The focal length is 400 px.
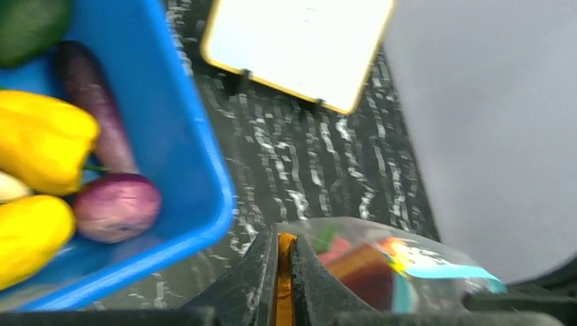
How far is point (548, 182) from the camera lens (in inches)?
29.07

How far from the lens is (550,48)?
723 millimetres

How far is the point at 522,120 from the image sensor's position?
761 millimetres

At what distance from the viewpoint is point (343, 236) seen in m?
0.372

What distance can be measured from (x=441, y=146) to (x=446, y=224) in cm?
17.2

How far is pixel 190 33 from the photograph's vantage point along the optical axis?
20.76 inches

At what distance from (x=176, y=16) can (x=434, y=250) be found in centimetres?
42.0

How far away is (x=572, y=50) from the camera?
70.0 centimetres

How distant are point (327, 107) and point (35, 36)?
1.363ft

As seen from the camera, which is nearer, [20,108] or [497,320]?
[497,320]

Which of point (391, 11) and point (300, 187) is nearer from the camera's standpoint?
point (300, 187)

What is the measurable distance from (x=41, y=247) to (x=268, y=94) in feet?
1.254

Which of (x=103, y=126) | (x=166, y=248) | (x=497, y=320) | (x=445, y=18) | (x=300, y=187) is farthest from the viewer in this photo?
(x=445, y=18)

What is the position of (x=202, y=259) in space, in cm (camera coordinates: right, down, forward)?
(-9.9, 11.2, 45.0)

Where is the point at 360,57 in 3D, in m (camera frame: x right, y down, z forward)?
(0.118, -0.171, 0.658)

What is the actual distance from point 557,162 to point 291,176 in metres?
0.515

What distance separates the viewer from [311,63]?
1.971ft

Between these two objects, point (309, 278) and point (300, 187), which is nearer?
point (309, 278)

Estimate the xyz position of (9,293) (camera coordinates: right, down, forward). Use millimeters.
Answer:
(-208, 97, 286)

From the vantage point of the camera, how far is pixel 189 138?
34.7 centimetres

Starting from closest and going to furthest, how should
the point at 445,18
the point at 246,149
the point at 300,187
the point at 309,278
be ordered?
the point at 309,278 < the point at 246,149 < the point at 300,187 < the point at 445,18

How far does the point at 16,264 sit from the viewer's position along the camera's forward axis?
28.1 centimetres

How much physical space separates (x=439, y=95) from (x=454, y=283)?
2.087ft
